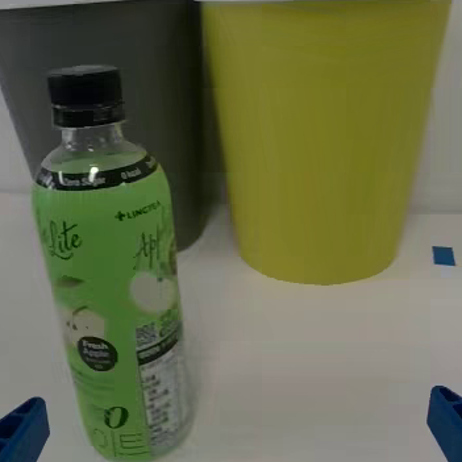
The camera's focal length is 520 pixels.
(1) Depth to the bottle, please. Measure in cm. Number only.
Solution: 21.8
(2) Could a parallel gripper set to 10 cm close around the bottle?
Solution: Yes
(3) What's the camera depth reading for the gray bin? Measure in cm. Number only.
Solution: 40.4
